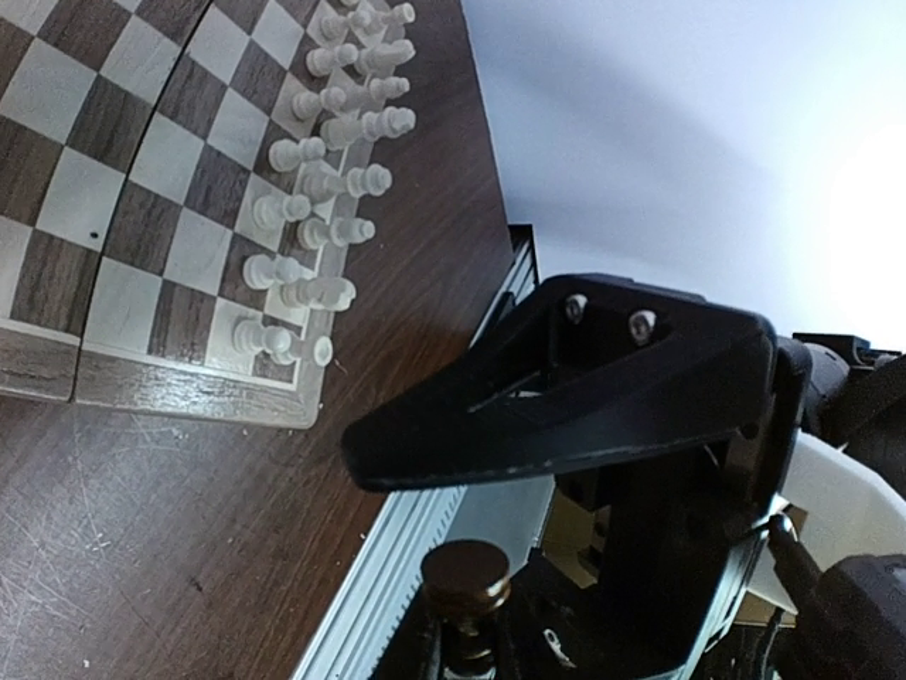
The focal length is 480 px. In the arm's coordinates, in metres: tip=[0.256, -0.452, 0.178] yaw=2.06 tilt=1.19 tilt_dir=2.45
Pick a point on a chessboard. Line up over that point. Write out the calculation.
Chessboard: at (130, 241)
Spot straight below the gripper: (109, 465)
Offset right in the image ≈ 0.000 m
Offset up in the image ≈ 0.091 m
Image right, in the arm's axes = (cos(yaw), sin(yaw)) = (cos(2.06), sin(2.06)) = (-0.470, 0.883)
Image up, in the arm's axes = (-sin(yaw), cos(yaw)) = (-0.883, -0.470)
Move = offset right × image right + offset up × image up = 0.000 × (-0.470, 0.883) + 0.091 × (-0.883, -0.470) = (-0.080, -0.043) m
New position = tip + move = (0.256, -0.452) + (-0.080, -0.043) = (0.176, -0.495) m
Distance to move = √((-0.080)² + (-0.043)²) = 0.091 m
Lined up before moving (within 0.02 m)? 0.091 ≥ 0.02, so no
